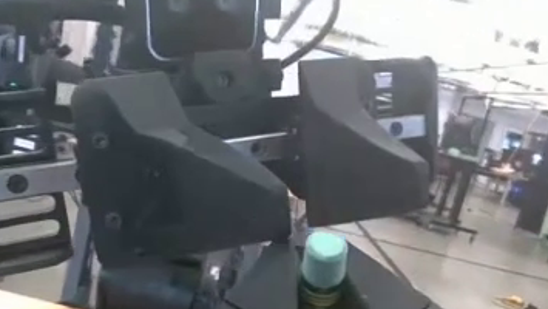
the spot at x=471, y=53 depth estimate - 4.8 metres
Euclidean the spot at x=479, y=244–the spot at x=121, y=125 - 5.4 metres
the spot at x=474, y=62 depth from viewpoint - 4.8 metres
